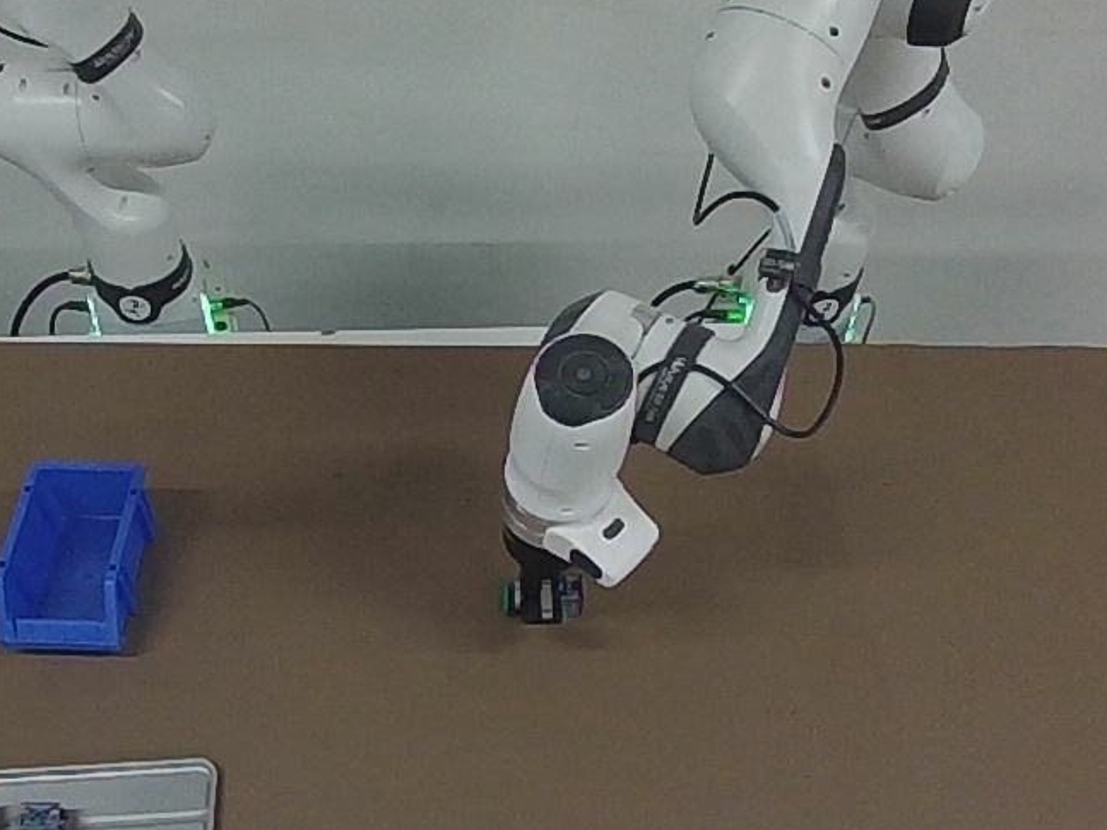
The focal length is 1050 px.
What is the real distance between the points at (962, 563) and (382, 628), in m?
0.59
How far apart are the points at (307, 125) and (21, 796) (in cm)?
119.4
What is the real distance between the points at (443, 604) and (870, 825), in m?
0.43
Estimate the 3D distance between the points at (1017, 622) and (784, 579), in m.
0.23
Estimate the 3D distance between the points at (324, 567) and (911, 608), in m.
0.58
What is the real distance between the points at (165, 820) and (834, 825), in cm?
57.5
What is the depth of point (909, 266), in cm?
195.9
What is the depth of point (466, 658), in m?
1.00
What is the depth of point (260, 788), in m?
0.92
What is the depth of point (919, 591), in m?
1.05
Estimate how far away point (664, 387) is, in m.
0.77
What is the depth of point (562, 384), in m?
0.72
